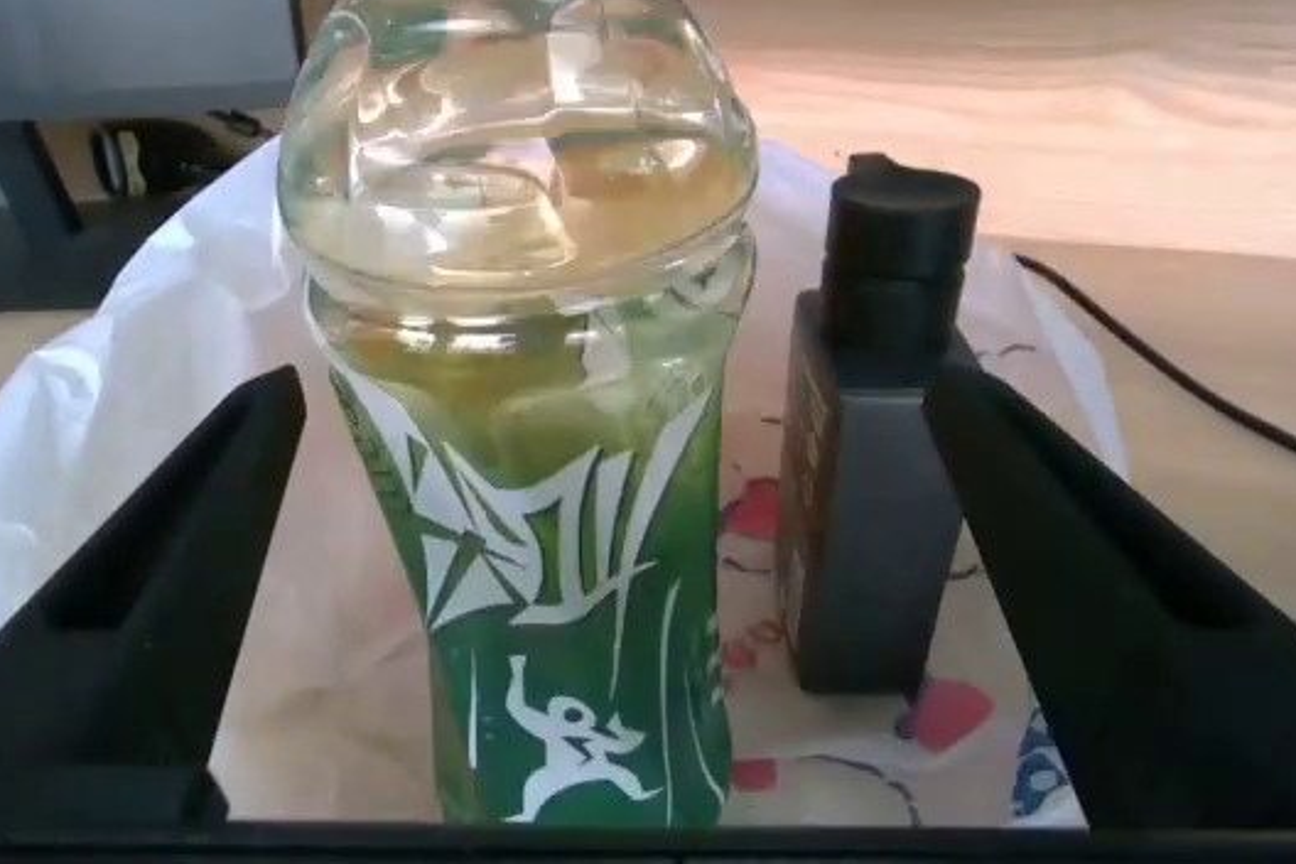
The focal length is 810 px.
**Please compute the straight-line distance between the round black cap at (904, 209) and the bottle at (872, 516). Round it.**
7 cm

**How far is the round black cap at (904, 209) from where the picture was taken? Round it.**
16 cm

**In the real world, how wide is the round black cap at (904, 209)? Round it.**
3 cm

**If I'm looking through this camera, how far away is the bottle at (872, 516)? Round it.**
18 cm

